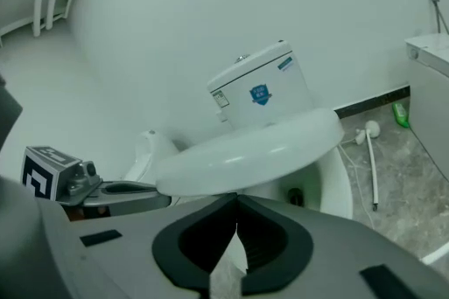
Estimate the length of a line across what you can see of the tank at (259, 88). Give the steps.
True span ~ 31.6 cm
Edge pixels: (219, 105), (301, 72)
Apparent span = sqrt((301 - 219)**2 + (105 - 72)**2) = 88 px
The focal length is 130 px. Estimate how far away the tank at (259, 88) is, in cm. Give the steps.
Distance = focal length * true span / apparent span = 130 * 31.6 / 88 = 46.7 cm
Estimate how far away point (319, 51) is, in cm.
62.3
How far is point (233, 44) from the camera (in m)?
0.700
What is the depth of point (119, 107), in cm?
116.9
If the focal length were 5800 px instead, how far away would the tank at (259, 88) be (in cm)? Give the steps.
Distance = focal length * true span / apparent span = 5800 * 31.6 / 88 = 2082.7 cm
